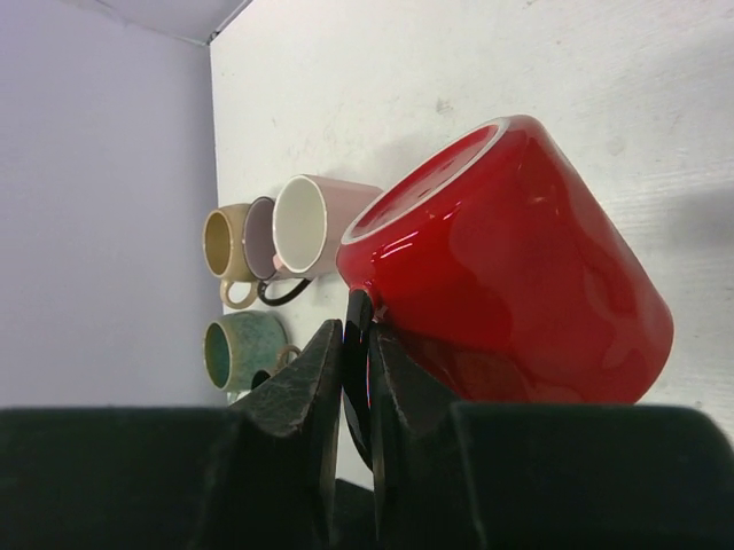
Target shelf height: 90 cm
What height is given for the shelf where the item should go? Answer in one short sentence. The target shelf height is 90 cm.
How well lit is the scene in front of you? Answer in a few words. Bright enough to see clearly.
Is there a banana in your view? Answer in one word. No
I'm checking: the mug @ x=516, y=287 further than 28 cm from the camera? no
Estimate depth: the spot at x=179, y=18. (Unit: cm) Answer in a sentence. In camera coordinates, the spot at x=179, y=18 has a depth of 72.2 cm.
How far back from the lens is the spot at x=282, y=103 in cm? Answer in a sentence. The photo places the spot at x=282, y=103 at a depth of 59.8 cm.
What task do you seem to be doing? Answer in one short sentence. I seem to be picking up or moving a red mug by its handle.
